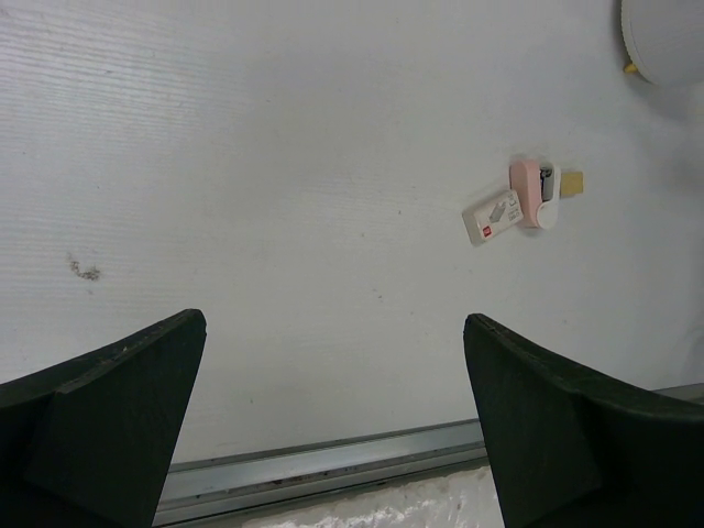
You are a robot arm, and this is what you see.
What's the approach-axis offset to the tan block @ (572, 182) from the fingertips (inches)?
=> Approx. 10.2 in.
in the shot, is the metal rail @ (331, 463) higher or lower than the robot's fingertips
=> Lower.
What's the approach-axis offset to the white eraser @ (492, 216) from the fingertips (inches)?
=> Approx. 7.9 in.
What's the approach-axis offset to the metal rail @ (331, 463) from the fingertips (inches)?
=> Approx. 0.9 in.
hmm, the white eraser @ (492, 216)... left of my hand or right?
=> Right.
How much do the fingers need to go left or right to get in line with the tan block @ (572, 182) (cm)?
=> Right 22.8 cm.
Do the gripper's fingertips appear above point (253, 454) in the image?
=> Yes.
